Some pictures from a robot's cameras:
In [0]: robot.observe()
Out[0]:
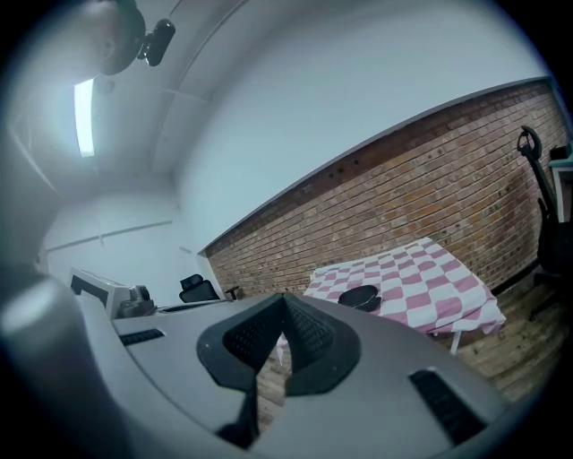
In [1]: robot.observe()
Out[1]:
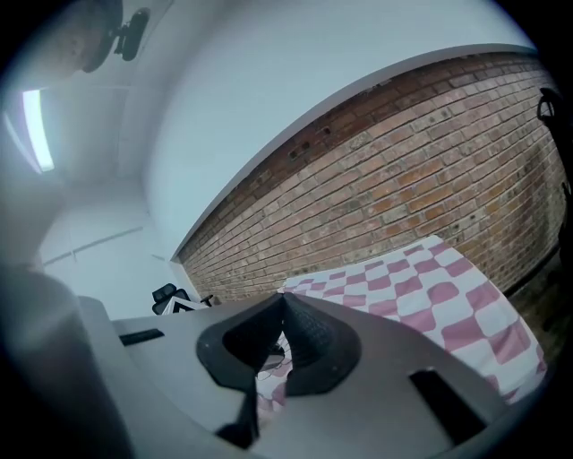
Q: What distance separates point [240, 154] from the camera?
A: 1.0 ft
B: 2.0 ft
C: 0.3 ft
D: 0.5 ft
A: B
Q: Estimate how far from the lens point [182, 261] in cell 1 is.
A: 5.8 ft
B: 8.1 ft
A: A
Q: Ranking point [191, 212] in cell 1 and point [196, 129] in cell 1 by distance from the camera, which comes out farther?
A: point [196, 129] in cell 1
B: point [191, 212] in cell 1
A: B
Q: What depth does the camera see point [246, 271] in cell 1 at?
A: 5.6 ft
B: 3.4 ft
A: B
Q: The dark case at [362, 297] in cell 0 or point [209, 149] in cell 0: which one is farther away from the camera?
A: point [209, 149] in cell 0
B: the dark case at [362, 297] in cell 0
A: A
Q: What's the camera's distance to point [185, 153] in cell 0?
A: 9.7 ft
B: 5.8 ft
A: B
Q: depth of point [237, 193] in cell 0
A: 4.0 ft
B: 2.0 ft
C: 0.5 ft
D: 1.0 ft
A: A
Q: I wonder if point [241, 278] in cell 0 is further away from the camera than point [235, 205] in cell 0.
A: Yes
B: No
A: A
